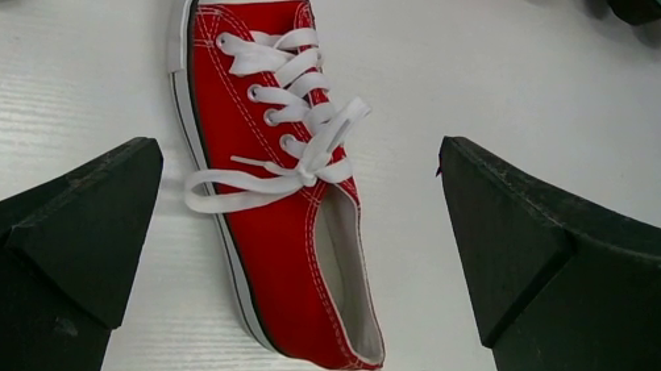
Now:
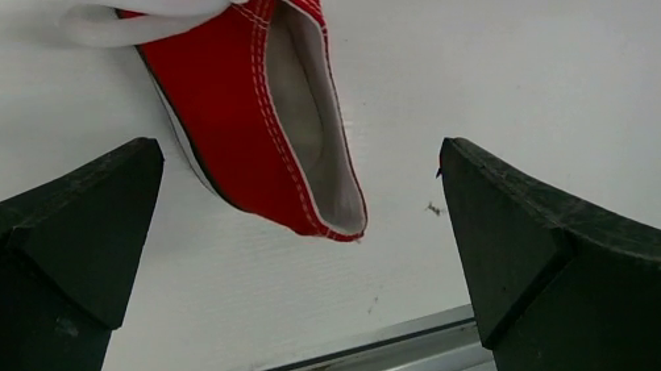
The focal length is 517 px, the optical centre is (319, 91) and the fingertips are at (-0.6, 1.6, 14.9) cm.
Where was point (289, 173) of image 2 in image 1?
[327, 315]
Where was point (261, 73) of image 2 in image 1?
[311, 238]
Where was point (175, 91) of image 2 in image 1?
[248, 249]
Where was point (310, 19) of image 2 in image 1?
[350, 199]
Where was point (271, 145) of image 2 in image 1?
[315, 292]
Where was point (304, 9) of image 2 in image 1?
[348, 192]
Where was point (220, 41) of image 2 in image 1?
[286, 214]
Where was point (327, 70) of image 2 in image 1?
[358, 237]
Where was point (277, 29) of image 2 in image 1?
[324, 207]
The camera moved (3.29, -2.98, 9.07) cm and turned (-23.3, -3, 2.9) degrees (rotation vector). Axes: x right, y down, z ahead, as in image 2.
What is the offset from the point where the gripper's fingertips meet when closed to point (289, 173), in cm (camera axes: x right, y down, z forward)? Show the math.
Match in image 1: (327, 315)
Lens distortion: small
Corrected for the turn = (327, 315) rotated by (23.3, 3, -2.9) degrees = (358, 91)
Shift in y = 91 - 173 = -82 px
Pixels from centre = 91 - 91 = 0 px
Depth = (focal length * move down - pixels from centre * move ahead) / shift = (517 * (-2.98) - 0 * 9.07) / (-82) = (-1540.66 - 0) / (-82) = -1540.66 / (-82) = 18.8 cm
Right of the camera = (x - centre x) * depth / focal length = (289 - 319) * 18.8 / 517 = -1.1 cm
Down from the camera = (y - centre y) * depth / focal length = (173 - 91) * 18.8 / 517 = 3.0 cm
From the fingertips = (right, down, depth) - fingertips = (-1.1, 3.0, 18.8) - (-0.6, 1.6, 14.9) = (-0.5, 1.4, 3.9) cm
Would the fingertips close on that exact spot? no
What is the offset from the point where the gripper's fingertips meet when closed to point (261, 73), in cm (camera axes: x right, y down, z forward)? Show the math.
Match in image 1: (311, 238)
Lens distortion: small
Corrected for the turn = (311, 238) rotated by (23.3, 3, -2.9) degrees = (340, 23)
Shift in x = 340 - 261 = 79 px
Pixels from centre = 340 - 319 = 21 px
Depth = (focal length * move right - pixels from centre * move ahead) / shift = (517 * 3.29 - 21 * 9.07) / 79 = (1700.93 - 190.47) / 79 = 1510.46 / 79 = 19.1 cm
Right of the camera = (x - centre x) * depth / focal length = (261 - 319) * 19.1 / 517 = -2.1 cm
Down from the camera = (y - centre y) * depth / focal length = (73 - 91) * 19.1 / 517 = -0.7 cm
From the fingertips = (right, down, depth) - fingertips = (-2.1, -0.7, 19.1) - (-0.6, 1.6, 14.9) = (-1.5, -2.3, 4.2) cm
Would the fingertips close on that exact spot? no
